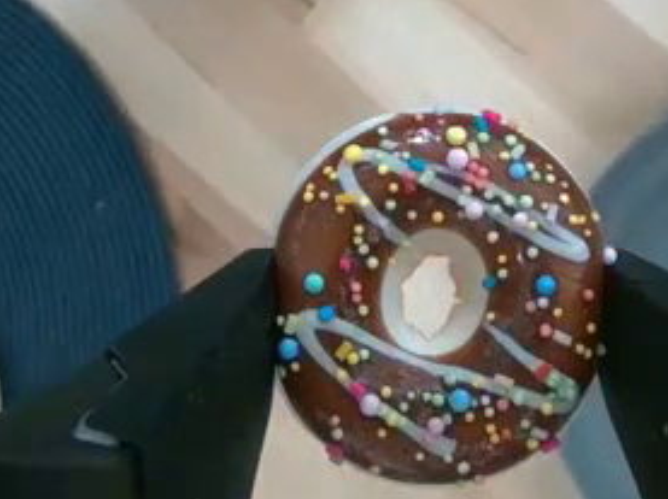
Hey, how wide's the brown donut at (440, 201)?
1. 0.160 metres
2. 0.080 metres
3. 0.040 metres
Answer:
3
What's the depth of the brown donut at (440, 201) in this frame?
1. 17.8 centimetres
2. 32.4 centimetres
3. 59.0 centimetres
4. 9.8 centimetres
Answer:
4
